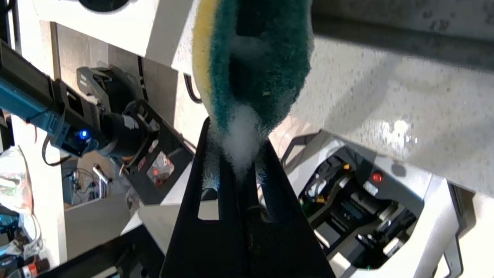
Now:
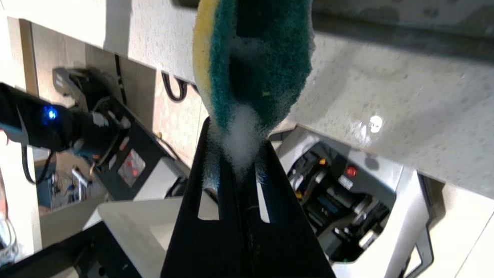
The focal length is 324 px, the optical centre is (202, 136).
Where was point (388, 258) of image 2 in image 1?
[414, 267]
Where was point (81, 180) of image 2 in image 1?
[102, 178]
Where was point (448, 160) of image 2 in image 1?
[492, 175]
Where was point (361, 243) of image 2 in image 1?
[385, 250]
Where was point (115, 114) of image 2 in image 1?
[144, 117]
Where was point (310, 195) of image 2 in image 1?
[334, 200]
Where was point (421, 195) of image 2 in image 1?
[450, 204]
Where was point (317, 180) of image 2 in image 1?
[341, 185]
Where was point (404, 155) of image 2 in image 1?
[443, 167]
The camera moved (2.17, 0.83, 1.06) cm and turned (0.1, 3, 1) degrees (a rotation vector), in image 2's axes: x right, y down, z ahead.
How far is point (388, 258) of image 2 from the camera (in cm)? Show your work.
In image 1: (414, 267)
Lens distortion: small
Corrected for the turn = (414, 267) rotated by (-0.1, -3, -1) degrees = (393, 260)
Parallax in x = 393 − 388 = 5 px, too small to triangulate
Depth ≈ 90.6 cm
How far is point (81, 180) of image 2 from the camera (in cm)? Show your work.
In image 1: (102, 178)
Lens distortion: small
Corrected for the turn = (102, 178) rotated by (-0.1, -3, -1) degrees = (84, 181)
Parallax in x = 84 − 81 = 3 px, too small to triangulate
Depth ≈ 302.8 cm
